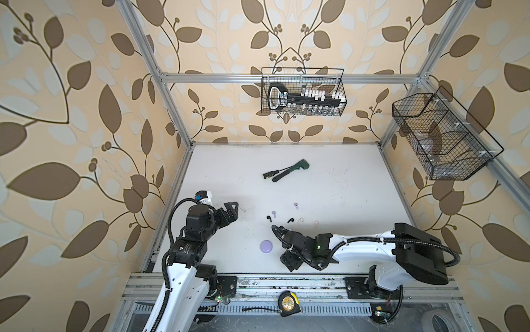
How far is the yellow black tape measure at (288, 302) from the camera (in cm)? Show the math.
Physical size ≈ 7.4 cm
Edges: (278, 305), (299, 300)
Size in pixels = √((299 - 278)² + (305 - 300)²) = 22 px
Focal length ≈ 200 px
Distance = focal length × physical size / size in pixels = 200 × 7.4 / 22 = 67.3 cm
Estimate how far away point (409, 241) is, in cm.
43.2
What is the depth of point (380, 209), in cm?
95.6
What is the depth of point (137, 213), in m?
0.82
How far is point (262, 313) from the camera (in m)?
0.71
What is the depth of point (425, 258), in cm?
43.4
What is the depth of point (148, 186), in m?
0.89
